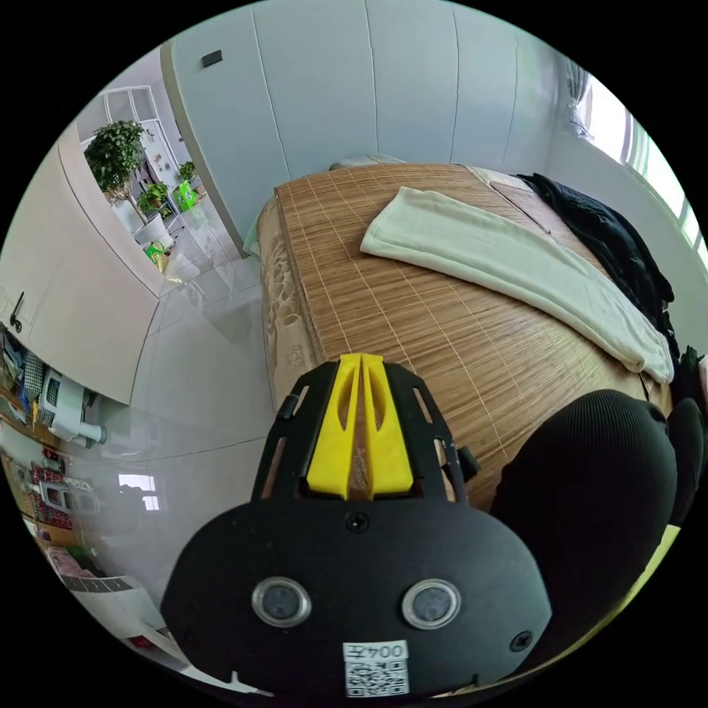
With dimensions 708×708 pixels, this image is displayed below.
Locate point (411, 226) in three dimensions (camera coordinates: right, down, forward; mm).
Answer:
(110, -277, 375)

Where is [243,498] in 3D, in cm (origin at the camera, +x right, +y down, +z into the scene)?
(-48.7, 58.3, 68.1)

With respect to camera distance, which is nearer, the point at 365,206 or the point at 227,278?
the point at 365,206

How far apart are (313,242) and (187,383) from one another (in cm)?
106.3

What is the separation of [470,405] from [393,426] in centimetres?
20.7

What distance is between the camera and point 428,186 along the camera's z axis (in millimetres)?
482

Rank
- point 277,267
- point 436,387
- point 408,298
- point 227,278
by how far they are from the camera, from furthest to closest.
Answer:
point 227,278
point 277,267
point 408,298
point 436,387

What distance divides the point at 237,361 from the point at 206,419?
330 mm

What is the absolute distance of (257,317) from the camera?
40.96 inches

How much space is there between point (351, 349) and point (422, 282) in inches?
6.55

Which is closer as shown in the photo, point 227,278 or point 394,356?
point 394,356

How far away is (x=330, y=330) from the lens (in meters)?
0.288

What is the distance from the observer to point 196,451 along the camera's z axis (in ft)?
2.492

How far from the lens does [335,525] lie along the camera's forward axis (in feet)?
0.147

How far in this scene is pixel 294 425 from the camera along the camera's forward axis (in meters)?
0.078

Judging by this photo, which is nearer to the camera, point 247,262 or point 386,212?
point 386,212

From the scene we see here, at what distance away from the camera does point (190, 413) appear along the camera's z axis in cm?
84.0

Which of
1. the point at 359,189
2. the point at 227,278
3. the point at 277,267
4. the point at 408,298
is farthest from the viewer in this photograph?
the point at 227,278

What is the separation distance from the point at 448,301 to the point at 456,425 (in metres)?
0.186

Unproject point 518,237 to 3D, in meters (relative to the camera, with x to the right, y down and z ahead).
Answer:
(0.395, -0.300, 0.367)

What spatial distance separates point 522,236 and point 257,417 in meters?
1.124

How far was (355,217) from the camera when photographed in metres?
0.411

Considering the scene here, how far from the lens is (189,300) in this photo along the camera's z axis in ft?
3.857
